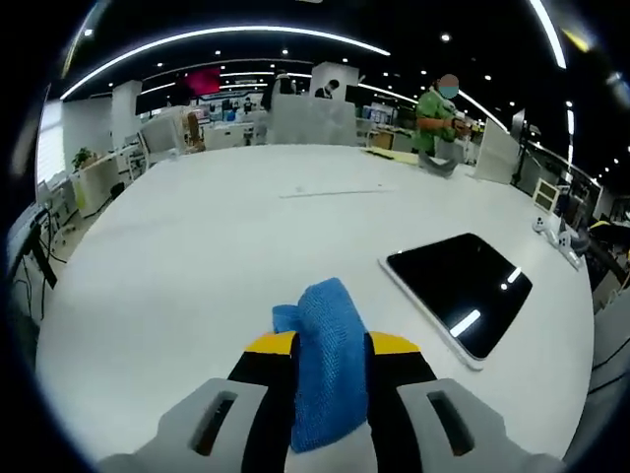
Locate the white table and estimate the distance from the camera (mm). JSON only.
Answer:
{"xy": [197, 236], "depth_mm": 244}

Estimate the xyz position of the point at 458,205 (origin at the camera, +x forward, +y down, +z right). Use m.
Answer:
(0.444, -0.090, 0.329)

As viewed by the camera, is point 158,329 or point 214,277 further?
point 214,277

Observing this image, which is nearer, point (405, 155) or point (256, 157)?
point (256, 157)

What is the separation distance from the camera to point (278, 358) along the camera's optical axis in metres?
0.078

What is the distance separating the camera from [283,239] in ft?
0.842

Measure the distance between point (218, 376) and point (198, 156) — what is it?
2.781 feet

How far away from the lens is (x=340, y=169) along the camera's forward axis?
1.809ft

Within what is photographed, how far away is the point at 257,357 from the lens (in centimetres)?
7.7

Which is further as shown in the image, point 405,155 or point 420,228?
point 405,155

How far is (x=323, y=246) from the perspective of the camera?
252mm

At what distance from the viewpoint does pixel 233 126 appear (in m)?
2.107

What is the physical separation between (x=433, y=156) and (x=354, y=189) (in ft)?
4.231

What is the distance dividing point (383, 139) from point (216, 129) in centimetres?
348.9

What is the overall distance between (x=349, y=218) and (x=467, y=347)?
0.241 m

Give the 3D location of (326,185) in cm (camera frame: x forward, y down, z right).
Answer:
(42.9, -11.7, -0.2)

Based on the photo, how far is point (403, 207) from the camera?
380 mm

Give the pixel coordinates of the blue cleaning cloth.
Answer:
[330, 360]

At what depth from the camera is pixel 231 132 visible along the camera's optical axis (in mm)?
2130
